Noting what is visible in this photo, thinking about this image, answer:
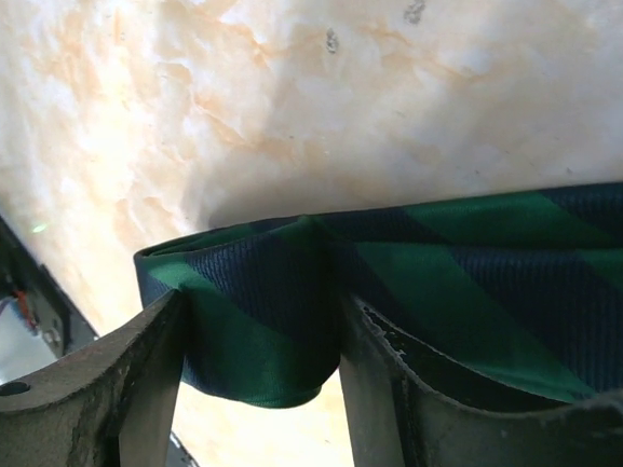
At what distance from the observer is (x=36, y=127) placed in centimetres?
27.0

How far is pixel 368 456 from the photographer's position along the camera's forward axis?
107mm

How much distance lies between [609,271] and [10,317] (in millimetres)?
617

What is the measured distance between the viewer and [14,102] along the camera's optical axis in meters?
0.277

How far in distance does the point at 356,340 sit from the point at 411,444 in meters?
0.045

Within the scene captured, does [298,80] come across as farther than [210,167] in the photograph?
No

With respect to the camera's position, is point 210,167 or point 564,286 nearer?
point 564,286

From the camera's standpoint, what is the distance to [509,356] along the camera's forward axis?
111mm

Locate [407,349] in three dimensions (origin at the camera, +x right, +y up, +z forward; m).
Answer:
(0.019, -0.024, 0.097)

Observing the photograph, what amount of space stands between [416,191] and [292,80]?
0.049m

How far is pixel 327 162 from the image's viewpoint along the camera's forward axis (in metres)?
0.141

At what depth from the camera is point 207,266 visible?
128 millimetres

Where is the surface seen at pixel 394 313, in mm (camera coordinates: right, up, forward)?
(22, -22, 128)

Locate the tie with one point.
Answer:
(485,263)

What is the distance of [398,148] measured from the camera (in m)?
0.124

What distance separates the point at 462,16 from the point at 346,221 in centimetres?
5.9

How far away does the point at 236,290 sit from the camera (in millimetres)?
127

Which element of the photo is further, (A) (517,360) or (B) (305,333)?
(B) (305,333)
